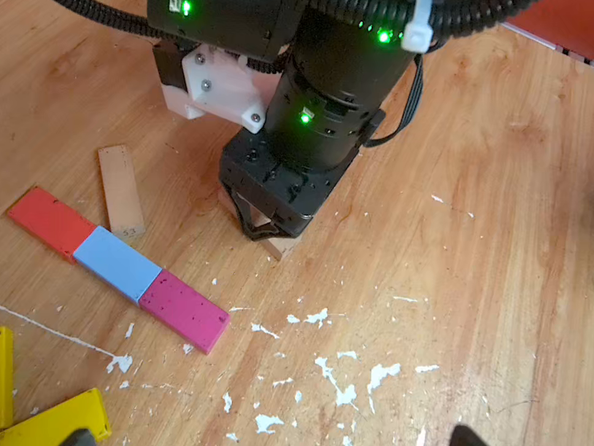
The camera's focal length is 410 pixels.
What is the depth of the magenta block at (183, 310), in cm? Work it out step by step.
Actual span ~ 6.1 cm
Opposite edges: (150, 286), (220, 336)
Span in pixels = sqrt((220 - 150)**2 + (336 - 286)**2) = 86 px
Depth = focal length * actual span / span in pixels = 410 * 6.1 / 86 = 29.1 cm
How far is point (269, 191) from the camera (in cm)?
25.6
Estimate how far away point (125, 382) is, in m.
0.279
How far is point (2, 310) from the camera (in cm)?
28.9
